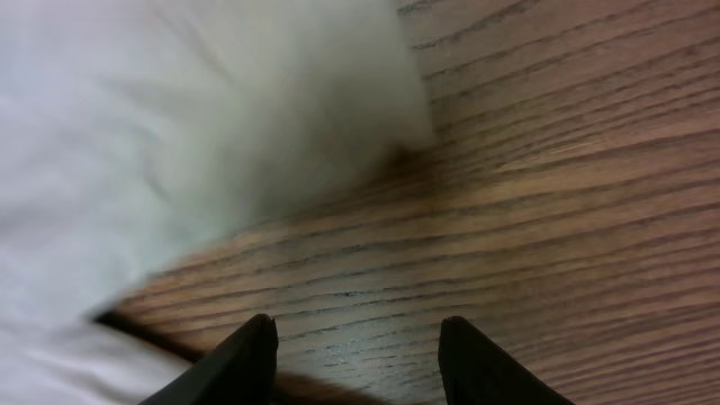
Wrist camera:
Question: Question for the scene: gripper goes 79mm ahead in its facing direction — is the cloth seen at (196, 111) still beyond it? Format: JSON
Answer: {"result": false}

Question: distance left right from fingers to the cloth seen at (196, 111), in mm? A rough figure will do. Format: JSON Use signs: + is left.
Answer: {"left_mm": 55}

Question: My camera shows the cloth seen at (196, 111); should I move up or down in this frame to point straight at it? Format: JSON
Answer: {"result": "up"}

